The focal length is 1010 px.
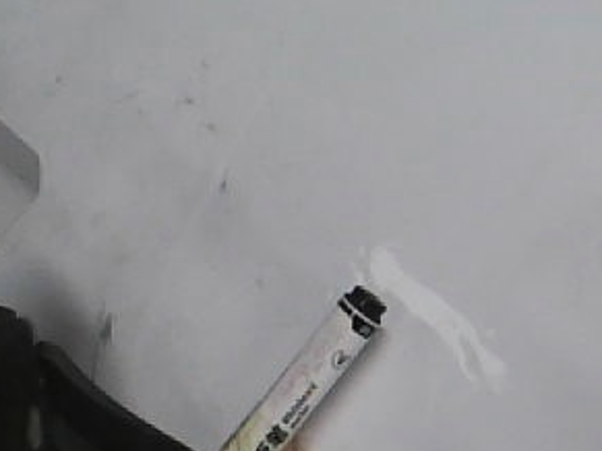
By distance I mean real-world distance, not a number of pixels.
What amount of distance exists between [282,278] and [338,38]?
0.102 m

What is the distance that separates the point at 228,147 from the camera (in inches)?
16.65

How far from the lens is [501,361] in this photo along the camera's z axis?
32.2 cm

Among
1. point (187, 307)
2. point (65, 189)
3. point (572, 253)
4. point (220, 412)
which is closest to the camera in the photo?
point (572, 253)

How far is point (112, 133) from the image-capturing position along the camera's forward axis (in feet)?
1.534

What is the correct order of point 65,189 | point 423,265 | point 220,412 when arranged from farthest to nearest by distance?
point 65,189
point 220,412
point 423,265

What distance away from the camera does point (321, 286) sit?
1.220ft

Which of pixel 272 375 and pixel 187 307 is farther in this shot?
pixel 187 307

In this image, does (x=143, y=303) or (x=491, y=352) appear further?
(x=143, y=303)

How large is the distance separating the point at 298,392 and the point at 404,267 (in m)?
0.055

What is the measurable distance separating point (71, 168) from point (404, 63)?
173mm

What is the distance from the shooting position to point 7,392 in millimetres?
106

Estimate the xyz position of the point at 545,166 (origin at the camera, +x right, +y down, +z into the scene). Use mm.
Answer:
(82, -20, 337)

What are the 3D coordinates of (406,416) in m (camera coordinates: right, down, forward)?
(0.034, 0.061, 0.335)

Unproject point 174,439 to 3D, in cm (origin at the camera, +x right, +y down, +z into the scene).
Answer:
(-4.5, 7.7, 38.4)

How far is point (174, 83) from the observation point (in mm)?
456

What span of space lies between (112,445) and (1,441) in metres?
0.242

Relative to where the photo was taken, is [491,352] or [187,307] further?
[187,307]

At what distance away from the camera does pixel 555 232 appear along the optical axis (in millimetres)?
326

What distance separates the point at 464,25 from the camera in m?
0.376

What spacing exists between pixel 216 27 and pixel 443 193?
0.154 m

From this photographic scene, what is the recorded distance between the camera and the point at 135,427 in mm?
346

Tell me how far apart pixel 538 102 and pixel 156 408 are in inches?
7.16
